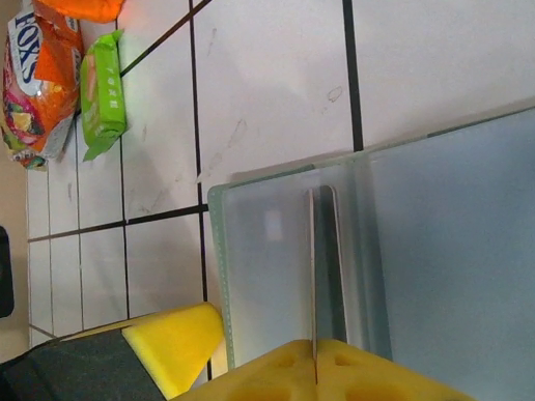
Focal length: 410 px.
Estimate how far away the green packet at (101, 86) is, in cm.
26.6
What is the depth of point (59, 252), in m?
0.388
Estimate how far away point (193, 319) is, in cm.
17.0
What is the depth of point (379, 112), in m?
0.126
